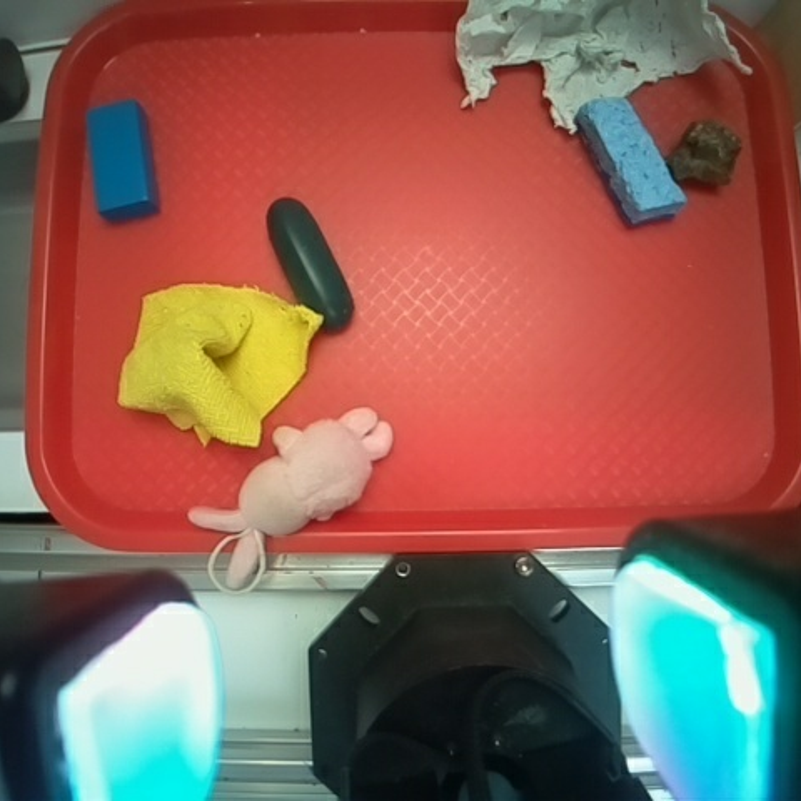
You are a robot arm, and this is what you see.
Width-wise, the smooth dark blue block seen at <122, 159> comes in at 34 mm.
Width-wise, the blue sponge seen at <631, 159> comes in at 32 mm.
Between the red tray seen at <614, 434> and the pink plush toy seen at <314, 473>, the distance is 157 mm.
